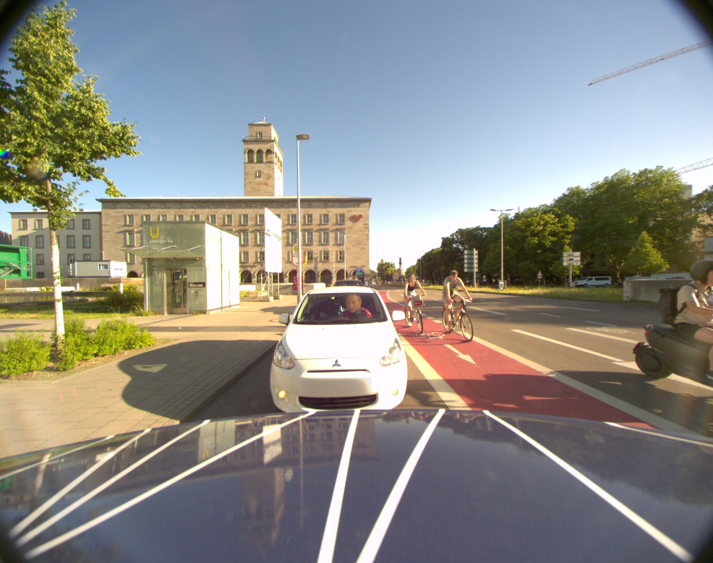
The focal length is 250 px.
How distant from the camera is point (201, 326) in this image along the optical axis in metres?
9.01

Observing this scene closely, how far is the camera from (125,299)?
45.5 feet

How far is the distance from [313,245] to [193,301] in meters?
45.6

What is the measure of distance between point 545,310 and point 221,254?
638 inches

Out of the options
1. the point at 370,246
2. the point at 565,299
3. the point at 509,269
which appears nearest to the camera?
the point at 565,299

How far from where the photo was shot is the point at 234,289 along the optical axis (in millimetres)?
14018

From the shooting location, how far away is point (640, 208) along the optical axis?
53635 mm

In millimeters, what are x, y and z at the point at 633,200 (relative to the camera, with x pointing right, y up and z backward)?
(57221, 17392, -51984)

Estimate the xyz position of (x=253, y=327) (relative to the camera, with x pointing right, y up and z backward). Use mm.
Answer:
(-3649, -1513, -8724)

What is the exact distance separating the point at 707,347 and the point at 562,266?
4146 cm

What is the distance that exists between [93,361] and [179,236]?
790 cm

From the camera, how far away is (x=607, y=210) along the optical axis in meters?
54.5

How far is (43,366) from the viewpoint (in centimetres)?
434

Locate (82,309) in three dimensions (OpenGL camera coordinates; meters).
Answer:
(-14.32, -1.29, -13.01)

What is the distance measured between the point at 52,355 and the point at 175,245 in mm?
7440

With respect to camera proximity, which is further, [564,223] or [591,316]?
[564,223]

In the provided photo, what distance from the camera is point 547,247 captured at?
56.5m

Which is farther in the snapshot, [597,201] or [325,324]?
[597,201]

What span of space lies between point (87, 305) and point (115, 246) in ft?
185

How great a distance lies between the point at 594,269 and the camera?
7424cm

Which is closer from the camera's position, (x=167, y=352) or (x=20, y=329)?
(x=167, y=352)

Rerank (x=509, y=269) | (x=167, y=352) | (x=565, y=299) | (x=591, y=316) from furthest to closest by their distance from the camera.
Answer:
(x=509, y=269), (x=565, y=299), (x=591, y=316), (x=167, y=352)

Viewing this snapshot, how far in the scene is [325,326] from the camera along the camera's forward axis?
4.70m
